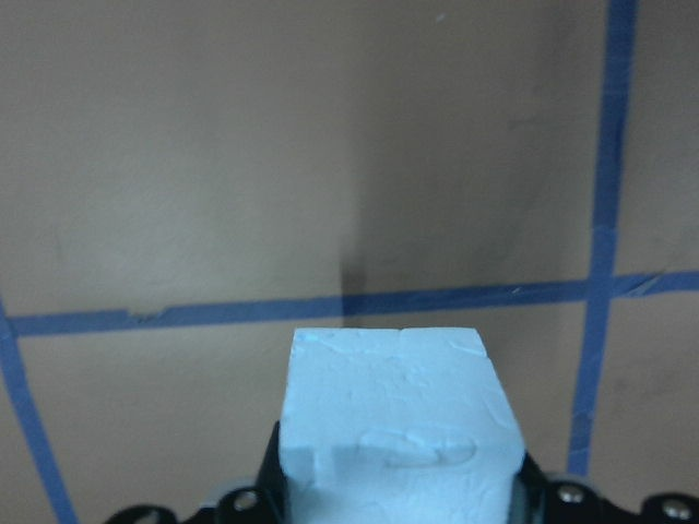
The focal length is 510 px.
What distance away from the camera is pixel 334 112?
0.179 m

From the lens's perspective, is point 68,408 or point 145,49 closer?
point 145,49

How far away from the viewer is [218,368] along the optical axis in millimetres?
217

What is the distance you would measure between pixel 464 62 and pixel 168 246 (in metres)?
0.128

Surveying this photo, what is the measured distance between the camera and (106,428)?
0.228 metres

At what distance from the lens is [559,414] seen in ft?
0.746

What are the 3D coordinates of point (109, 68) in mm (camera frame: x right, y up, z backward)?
(-83, 66, -173)

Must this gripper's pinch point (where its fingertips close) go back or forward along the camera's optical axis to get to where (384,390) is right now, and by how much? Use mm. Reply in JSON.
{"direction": "back", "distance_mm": 25}

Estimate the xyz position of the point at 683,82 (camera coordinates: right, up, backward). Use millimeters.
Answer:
(116, 63, -176)

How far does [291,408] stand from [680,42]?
17.5 cm

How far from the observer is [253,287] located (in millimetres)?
203

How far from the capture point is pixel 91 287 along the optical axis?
20.2 cm

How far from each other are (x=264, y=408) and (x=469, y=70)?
161mm

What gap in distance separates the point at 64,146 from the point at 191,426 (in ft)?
0.419

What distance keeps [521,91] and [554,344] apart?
10.5 centimetres

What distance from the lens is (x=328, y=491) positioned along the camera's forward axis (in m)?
0.117

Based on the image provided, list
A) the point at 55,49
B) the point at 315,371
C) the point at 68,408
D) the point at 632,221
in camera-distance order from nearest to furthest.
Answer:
the point at 315,371
the point at 55,49
the point at 632,221
the point at 68,408

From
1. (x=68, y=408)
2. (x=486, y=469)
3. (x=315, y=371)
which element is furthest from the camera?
(x=68, y=408)

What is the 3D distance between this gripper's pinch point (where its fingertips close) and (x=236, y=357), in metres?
0.083

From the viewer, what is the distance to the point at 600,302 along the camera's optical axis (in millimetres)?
207

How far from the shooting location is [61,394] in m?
0.221

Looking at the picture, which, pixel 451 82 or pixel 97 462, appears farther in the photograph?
pixel 97 462

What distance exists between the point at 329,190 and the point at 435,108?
48mm

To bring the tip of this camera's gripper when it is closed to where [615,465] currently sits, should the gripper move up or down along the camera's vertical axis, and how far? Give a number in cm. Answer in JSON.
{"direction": "down", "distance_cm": 3.9}

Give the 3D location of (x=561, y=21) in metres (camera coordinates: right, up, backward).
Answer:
(0.070, 0.080, -0.169)

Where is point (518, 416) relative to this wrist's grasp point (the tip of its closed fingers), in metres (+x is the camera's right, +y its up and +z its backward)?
(0.063, -0.012, -0.067)
